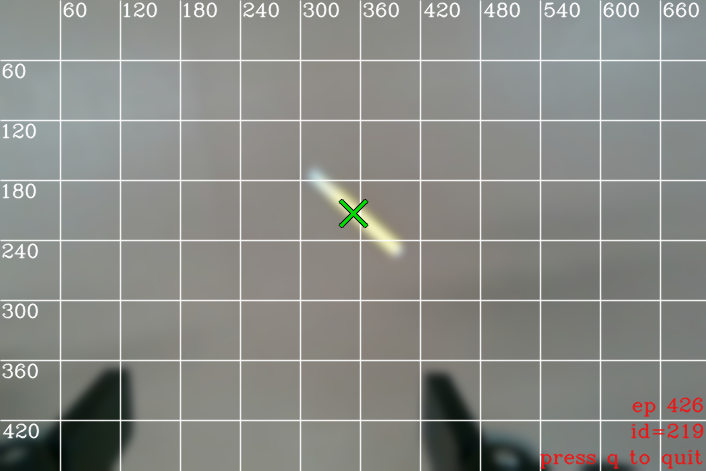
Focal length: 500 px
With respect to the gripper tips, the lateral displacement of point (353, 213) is 6 cm to the right.
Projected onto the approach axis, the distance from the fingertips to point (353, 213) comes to 38 cm.
